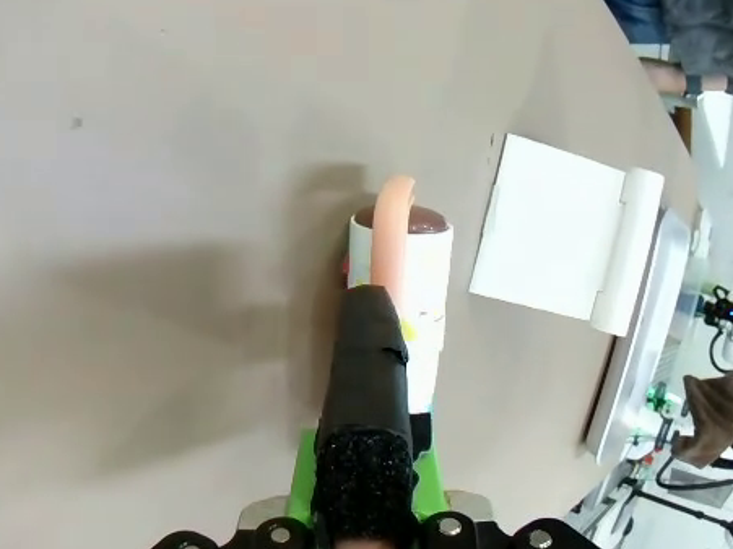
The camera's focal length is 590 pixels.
- How far into the scene is the spot at pixel (108, 304), counting from the camera in millimeters? Digits only.
= 181
- Between the spot at pixel (106, 153) and the spot at pixel (621, 215), which is further from where the shot was taken?
= spot at pixel (621, 215)
- Is the spot at pixel (114, 33) farther from the camera than the spot at pixel (607, 254)?
= No.
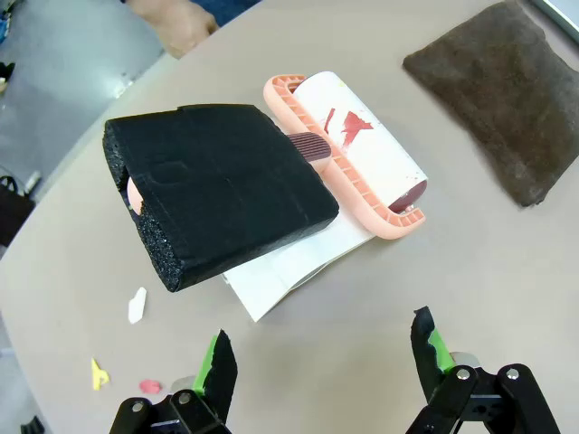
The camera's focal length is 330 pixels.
- How far into the scene is the spot at pixel (540, 298), counting from the camera in millimeters? Digits only.
= 203
- Between the spot at pixel (53, 154) and the spot at pixel (211, 70), which is further from where the shot was taken?
= spot at pixel (53, 154)
- Is the spot at pixel (298, 367) farther from the camera than the spot at pixel (69, 229)?
= No.
